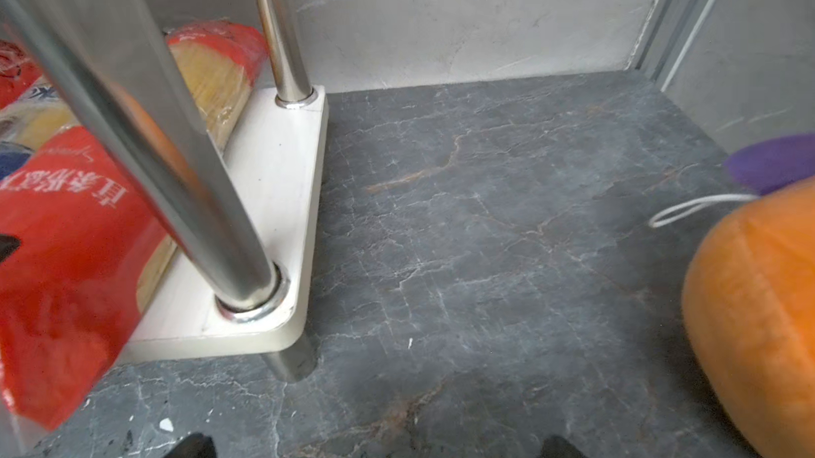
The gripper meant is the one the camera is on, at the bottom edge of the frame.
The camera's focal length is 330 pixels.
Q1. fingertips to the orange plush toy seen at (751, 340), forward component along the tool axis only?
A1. 2.6 cm.

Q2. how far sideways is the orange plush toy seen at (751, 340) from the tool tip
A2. 12.7 cm to the right.

